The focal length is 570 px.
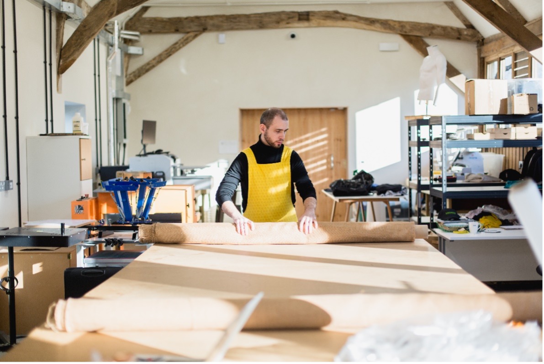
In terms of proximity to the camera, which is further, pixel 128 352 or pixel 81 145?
pixel 81 145

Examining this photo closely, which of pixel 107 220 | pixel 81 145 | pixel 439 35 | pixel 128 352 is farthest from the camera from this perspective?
pixel 439 35

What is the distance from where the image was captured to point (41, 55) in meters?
5.98

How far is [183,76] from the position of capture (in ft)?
28.7

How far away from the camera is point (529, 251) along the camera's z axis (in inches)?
183

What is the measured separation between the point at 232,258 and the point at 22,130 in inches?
166

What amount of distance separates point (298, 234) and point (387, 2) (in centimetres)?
701

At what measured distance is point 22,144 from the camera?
18.3ft

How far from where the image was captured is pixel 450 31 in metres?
8.55

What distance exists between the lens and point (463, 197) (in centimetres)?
451

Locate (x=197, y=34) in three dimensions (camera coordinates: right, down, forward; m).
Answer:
(-1.14, -2.26, 8.68)

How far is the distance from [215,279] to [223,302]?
0.45m

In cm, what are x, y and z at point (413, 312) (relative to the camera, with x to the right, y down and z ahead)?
(33, 30, 132)

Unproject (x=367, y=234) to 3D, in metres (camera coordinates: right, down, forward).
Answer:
(0.40, 0.22, 2.41)

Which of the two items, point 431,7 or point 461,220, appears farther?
point 431,7

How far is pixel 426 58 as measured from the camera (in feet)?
16.5

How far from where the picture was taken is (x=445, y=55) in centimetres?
877

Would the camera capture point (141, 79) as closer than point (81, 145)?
No

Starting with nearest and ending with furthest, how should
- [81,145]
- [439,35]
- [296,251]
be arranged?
1. [296,251]
2. [81,145]
3. [439,35]

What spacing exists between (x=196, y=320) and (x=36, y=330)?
14.9 inches

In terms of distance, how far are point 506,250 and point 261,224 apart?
291 cm

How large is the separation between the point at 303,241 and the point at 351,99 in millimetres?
6564

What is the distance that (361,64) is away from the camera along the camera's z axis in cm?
870
